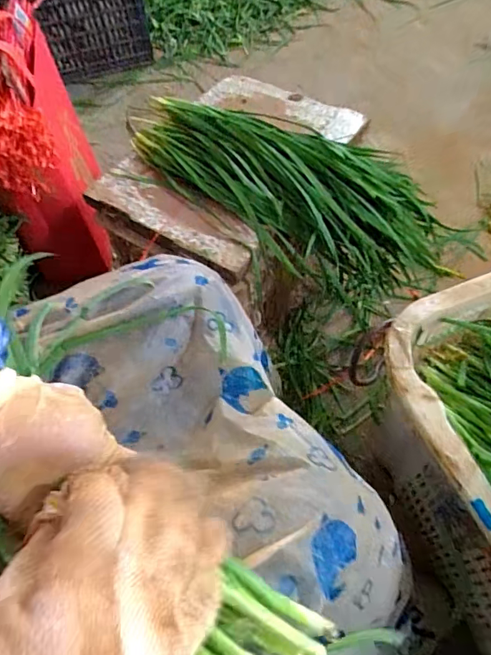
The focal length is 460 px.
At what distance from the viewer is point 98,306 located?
39.2cm

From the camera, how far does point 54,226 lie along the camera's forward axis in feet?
2.710

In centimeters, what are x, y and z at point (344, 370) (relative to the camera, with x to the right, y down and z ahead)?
(17.8, 7.6, 83.4)

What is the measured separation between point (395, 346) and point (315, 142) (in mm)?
374

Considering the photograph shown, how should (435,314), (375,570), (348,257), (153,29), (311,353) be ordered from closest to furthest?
(375,570) < (435,314) < (348,257) < (311,353) < (153,29)

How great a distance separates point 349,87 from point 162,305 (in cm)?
133.9

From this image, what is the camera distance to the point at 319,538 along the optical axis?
315 mm

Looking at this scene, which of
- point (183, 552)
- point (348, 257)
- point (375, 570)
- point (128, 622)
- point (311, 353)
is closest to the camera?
point (128, 622)

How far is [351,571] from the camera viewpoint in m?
0.336

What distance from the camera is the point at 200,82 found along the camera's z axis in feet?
4.366

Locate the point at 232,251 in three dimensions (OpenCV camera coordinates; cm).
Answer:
(-1.9, -11.0, 66.6)

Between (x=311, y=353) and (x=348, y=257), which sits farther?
(x=311, y=353)

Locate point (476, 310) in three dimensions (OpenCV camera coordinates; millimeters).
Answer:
(269, -21, 534)

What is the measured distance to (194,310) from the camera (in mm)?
402

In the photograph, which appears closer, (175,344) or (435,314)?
(175,344)

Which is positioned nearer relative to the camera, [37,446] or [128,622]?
[128,622]

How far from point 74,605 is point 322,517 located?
183mm

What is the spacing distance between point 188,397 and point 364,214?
1.290 feet

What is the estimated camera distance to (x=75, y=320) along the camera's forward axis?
1.263 feet

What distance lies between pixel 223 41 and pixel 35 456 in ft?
4.949

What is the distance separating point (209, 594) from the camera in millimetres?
236

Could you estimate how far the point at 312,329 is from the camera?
87.4 centimetres
